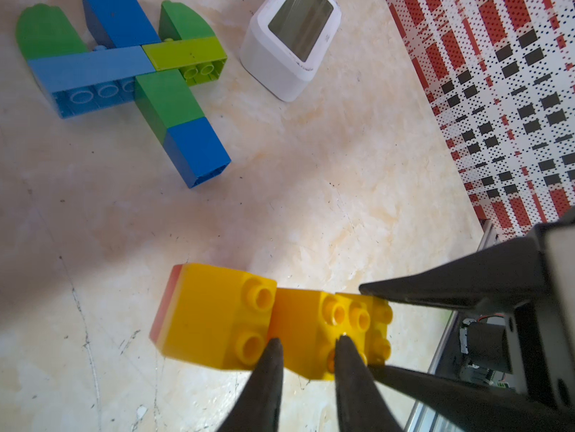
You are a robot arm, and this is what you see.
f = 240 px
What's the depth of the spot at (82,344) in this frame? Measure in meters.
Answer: 0.166
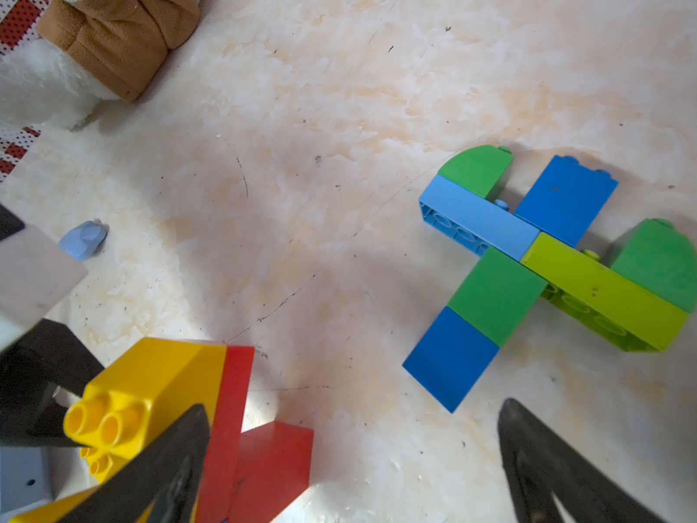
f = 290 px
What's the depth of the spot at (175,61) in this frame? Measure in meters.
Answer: 0.365
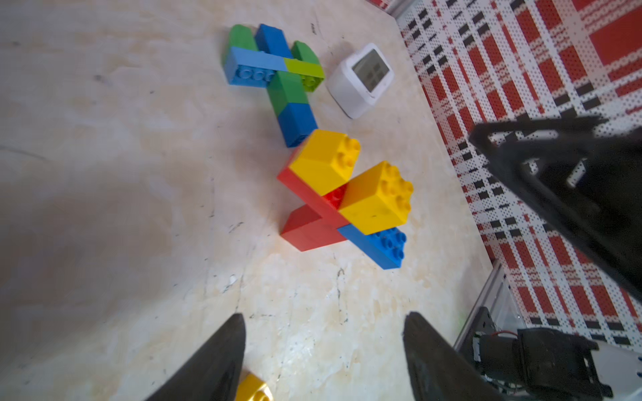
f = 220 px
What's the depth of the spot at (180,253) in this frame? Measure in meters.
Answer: 0.182
